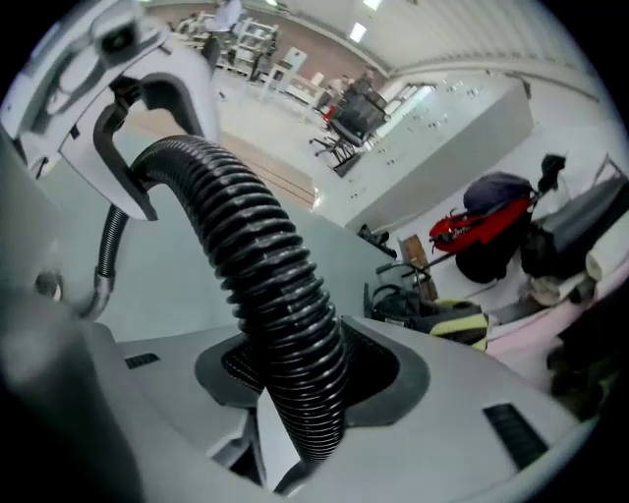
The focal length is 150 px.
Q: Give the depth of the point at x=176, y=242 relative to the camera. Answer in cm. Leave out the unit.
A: 34.3
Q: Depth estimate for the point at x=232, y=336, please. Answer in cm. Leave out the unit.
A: 7.0
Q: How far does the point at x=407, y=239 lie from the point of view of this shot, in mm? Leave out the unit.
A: 1153
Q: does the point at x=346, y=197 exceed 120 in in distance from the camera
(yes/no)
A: No
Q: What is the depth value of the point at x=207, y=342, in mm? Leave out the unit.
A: 59
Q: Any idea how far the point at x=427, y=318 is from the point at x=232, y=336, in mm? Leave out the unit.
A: 544
